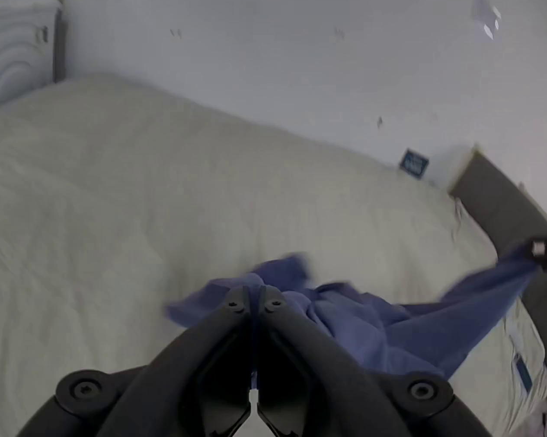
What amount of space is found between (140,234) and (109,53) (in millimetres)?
997

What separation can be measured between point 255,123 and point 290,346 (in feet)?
3.181

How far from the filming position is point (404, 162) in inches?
45.24

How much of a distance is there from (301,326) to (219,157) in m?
0.615

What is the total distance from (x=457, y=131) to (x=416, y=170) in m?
0.325

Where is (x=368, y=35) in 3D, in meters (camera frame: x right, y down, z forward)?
(0.407, -0.723, 0.757)

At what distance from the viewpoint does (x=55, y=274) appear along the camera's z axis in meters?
0.263

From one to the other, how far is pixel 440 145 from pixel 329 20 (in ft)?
2.799

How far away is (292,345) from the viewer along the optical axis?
0.073 m

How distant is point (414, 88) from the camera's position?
895 mm

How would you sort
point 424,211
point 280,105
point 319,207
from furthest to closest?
1. point 280,105
2. point 424,211
3. point 319,207

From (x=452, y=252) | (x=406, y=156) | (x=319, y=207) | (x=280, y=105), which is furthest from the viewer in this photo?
(x=406, y=156)

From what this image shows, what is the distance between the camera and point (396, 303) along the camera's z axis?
48.3 cm

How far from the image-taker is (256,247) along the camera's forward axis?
46.3cm

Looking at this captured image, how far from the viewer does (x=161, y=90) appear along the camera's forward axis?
2.965ft

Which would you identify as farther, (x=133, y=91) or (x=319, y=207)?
(x=133, y=91)

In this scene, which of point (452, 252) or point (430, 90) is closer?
point (452, 252)

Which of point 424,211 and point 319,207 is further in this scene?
point 424,211

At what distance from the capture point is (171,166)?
0.534 m

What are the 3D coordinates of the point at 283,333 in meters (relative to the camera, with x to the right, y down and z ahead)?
(0.004, 0.039, 0.079)

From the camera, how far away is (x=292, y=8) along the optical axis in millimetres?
696

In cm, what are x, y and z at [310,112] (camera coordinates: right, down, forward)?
(16.9, -45.9, 99.1)

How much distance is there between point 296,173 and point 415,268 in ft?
1.437
